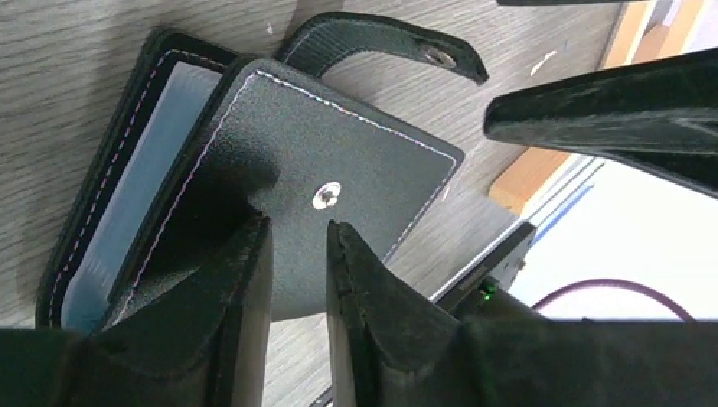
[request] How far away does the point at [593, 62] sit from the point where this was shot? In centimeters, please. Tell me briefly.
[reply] The distance from the camera to the point at [593, 62] is 41.5 cm.
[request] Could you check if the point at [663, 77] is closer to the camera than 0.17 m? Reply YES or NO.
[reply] YES
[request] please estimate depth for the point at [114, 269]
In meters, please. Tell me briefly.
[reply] Relative to the camera, the point at [114, 269] sits at a depth of 0.134 m.
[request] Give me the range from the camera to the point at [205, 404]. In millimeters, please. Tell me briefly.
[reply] The point at [205, 404] is at a depth of 62 mm.
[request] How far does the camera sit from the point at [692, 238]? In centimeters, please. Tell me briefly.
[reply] The camera is separated from the point at [692, 238] by 66.2 cm.
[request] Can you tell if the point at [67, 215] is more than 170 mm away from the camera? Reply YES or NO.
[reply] NO
